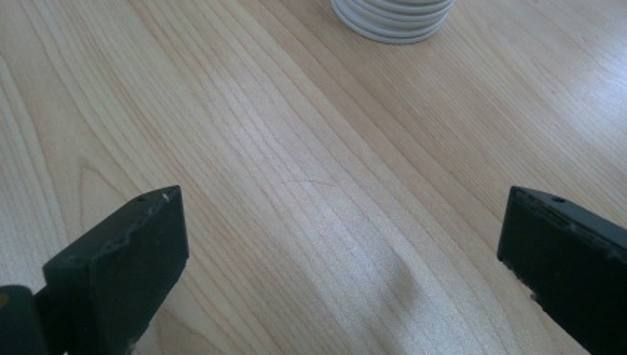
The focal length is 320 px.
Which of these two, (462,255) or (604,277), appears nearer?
(604,277)

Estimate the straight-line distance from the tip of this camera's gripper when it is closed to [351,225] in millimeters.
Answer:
29

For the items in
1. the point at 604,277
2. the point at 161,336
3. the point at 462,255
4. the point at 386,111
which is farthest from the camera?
the point at 386,111

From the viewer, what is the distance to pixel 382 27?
176mm

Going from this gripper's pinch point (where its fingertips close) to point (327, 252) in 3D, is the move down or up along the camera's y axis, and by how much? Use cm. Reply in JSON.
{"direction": "down", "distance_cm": 2.2}

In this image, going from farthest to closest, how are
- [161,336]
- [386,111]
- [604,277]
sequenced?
[386,111] → [161,336] → [604,277]

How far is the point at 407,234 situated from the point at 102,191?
0.426 feet

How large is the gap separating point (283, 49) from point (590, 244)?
0.16 metres

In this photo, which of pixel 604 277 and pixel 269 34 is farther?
pixel 269 34

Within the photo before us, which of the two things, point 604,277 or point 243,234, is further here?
point 243,234

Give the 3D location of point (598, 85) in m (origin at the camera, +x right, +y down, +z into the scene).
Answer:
(0.168, -0.055, 0.187)

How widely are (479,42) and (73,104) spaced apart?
0.733ft

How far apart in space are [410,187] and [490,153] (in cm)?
4.8

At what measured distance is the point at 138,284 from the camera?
0.220 feet

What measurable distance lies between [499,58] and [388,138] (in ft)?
0.31

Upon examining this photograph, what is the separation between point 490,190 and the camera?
0.15m

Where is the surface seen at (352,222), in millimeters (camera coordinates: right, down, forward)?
(17, 19, 138)

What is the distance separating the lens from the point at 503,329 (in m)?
0.12

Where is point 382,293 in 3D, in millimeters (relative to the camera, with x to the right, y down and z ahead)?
(28, 46, 127)

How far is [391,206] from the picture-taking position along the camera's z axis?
143 mm

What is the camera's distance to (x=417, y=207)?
14.4cm

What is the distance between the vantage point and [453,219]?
0.469 ft

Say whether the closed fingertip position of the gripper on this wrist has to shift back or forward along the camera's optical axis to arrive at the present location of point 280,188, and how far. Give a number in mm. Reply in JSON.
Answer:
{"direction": "forward", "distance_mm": 29}

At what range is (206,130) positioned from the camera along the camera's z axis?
15.0 centimetres

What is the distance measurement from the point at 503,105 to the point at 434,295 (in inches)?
4.42

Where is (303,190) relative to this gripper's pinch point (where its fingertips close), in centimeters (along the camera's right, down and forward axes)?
(-1.3, -0.3, 3.0)

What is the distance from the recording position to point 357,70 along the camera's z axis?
0.17m
